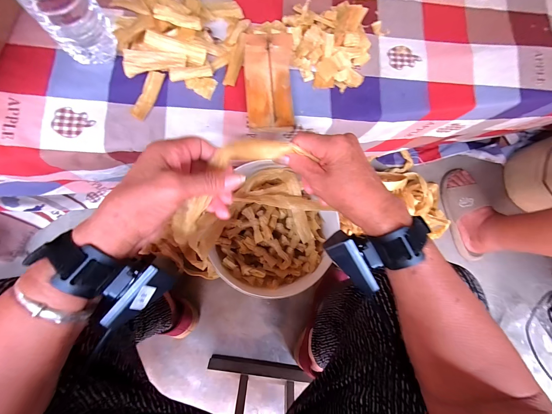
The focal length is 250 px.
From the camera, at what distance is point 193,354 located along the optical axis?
0.620 meters

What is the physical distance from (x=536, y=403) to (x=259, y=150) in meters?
0.318

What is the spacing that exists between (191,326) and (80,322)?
1.484ft

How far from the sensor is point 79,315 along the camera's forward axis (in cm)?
19.8

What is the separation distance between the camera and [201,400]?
1.984ft

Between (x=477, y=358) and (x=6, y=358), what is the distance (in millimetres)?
360

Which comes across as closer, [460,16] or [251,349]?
[460,16]

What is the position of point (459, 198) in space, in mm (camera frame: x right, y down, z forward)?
(517, -23, 701)

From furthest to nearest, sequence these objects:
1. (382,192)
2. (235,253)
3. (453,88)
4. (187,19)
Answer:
(235,253)
(453,88)
(187,19)
(382,192)

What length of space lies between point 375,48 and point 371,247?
323 millimetres

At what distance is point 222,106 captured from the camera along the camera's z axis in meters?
0.353

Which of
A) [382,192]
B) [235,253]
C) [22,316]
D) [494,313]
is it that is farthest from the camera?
[494,313]

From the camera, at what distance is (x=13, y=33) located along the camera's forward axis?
1.130 ft

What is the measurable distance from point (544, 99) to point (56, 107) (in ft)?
2.428

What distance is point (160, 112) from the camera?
0.340m

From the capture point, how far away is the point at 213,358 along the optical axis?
60.3cm

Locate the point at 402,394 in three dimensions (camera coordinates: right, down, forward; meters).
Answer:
(0.140, 0.207, 0.273)

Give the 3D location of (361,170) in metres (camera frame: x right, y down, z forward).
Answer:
(0.083, -0.035, 0.240)

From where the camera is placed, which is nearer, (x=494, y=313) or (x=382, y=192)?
(x=382, y=192)

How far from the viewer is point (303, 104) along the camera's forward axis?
361 millimetres

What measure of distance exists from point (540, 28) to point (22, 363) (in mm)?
778

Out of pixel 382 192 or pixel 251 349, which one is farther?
pixel 251 349

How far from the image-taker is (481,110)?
0.406 m
